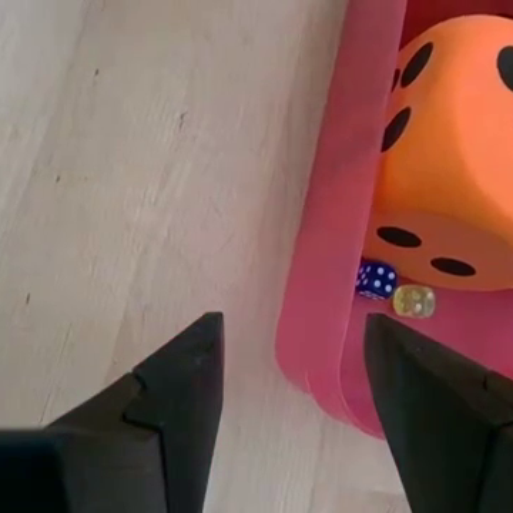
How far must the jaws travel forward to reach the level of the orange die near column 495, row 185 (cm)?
roughly 4 cm
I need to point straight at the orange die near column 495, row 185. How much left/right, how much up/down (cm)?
right 6 cm and up 3 cm
